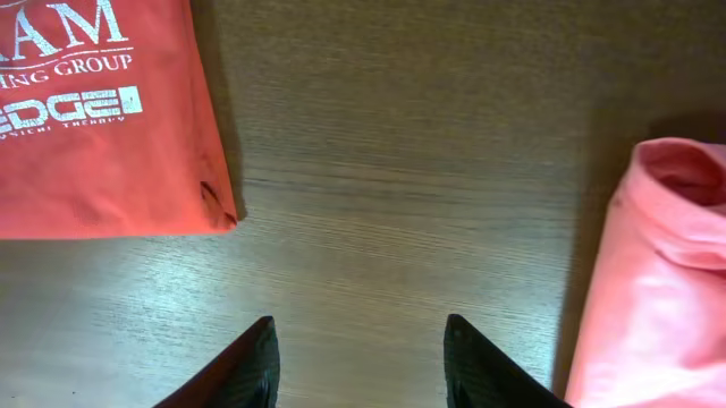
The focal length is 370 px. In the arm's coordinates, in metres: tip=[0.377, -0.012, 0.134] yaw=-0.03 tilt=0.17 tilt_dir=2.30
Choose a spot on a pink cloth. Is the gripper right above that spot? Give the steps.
Pink cloth: pixel (649, 363)
Spot straight below the gripper: (389, 183)
Offset right in the image ≈ 0.165 m
Offset up in the image ≈ -0.102 m
Image right, in the arm's axes = (cos(yaw), sin(yaw)) = (cos(-0.03), sin(-0.03)) = (1.000, -0.030)
Image up, in the arm's axes = (-sin(yaw), cos(yaw)) = (0.030, 1.000)
Move = offset right × image right + offset up × image up = 0.165 × (1.000, -0.030) + (-0.102) × (0.030, 1.000) = (0.162, -0.107) m
New position = tip + move = (0.377, -0.012) + (0.162, -0.107) = (0.539, -0.119) m
Length of the move = √(0.162² + (-0.107)²) = 0.194 m
Lined up (within 0.02 m)? 0.194 ≥ 0.02, so no
